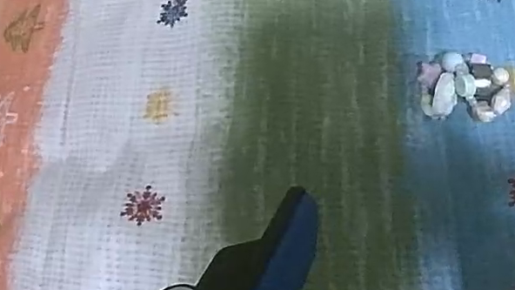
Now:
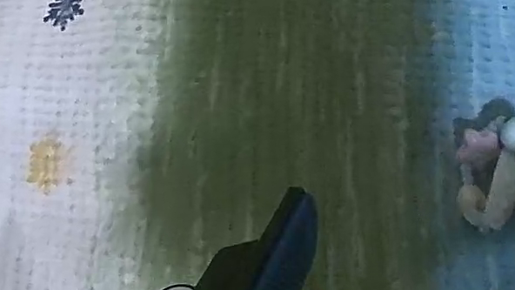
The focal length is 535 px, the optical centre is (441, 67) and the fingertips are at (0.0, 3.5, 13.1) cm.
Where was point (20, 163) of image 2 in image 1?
[138, 107]
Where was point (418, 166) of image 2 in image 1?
[395, 88]
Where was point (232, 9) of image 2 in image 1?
[284, 9]
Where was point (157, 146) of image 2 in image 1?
[239, 86]
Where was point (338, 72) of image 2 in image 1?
[348, 43]
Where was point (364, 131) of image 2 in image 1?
[363, 74]
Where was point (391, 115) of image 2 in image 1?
[379, 62]
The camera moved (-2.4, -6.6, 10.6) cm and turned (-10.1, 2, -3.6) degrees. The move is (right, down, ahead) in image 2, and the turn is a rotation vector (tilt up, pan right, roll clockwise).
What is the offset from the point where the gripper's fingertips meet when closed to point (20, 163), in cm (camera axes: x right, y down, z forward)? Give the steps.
In image 1: (138, 107)
Lens distortion: too large to triangulate
Depth by eye ≈ 13.9 cm
Right of the camera ≈ -14.4 cm
Down from the camera ≈ 3.3 cm
Offset = (right, down, depth) - fingertips = (-14.4, 3.3, 13.9) - (0.0, 3.5, 13.1) = (-14.4, -0.2, 0.8) cm
Would closing now pinch that exact spot? no
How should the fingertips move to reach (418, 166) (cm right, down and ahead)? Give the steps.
In image 1: (395, 88)
Lens distortion: small
Without the rotation = (395, 88) rotated by (10.1, -2, 3.6) degrees = (377, -10)
Shift in y = -10 - 166 = -176 px
Pixels from centre = -10 - 67 = -77 px
Depth = (focal length * move down - pixels from centre * move ahead) / shift = (535 * (-6.6) - (-77) * 10.6) / (-176) = (-3531 - (-816.2)) / (-176) = -2714.8 / (-176) = 15.4 cm
Right of the camera = (x - centre x) * depth / focal length = (418 - 441) * 15.4 / 535 = -0.7 cm
Down from the camera = (y - centre y) * depth / focal length = (166 - 67) * 15.4 / 535 = 2.8 cm
Offset = (right, down, depth) - fingertips = (-0.7, 2.8, 15.4) - (0.0, 3.5, 13.1) = (-0.7, -0.7, 2.3) cm
Would closing now pinch that exact spot? no
